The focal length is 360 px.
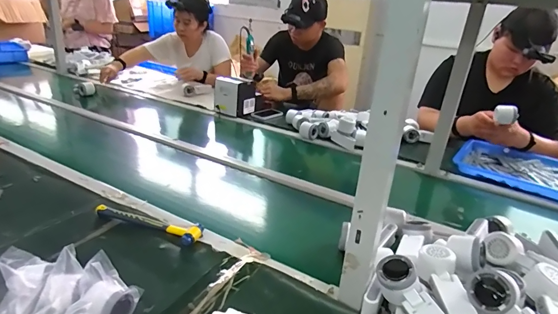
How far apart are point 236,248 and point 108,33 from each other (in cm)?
232.9

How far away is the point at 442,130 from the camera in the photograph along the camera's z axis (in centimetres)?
111.8

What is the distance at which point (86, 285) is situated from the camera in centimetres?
52.5

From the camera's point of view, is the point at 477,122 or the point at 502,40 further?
the point at 502,40

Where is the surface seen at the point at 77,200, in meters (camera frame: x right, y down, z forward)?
(-0.459, 0.098, 0.826)

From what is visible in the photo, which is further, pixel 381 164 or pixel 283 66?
pixel 283 66

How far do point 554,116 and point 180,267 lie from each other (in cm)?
150.0

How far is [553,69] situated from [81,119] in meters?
2.73

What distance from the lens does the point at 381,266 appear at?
0.56 m

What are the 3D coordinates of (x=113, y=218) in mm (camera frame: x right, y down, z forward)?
(-356, 132, 782)

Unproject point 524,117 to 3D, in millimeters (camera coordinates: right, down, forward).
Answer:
(990, -161, 1460)

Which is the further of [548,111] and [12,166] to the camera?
[548,111]

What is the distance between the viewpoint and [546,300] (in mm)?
529

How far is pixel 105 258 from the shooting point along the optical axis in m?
0.55

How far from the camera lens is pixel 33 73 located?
2187mm

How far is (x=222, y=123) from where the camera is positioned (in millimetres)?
1560

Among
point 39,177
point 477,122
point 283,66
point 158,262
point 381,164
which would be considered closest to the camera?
point 381,164

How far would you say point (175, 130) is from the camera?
2.28 meters

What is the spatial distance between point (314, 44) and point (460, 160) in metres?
0.92

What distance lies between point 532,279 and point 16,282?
0.78 m

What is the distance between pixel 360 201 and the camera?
533mm

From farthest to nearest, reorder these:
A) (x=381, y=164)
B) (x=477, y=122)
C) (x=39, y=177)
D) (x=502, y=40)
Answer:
(x=502, y=40) > (x=477, y=122) > (x=39, y=177) > (x=381, y=164)

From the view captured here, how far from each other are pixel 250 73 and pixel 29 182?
3.189ft
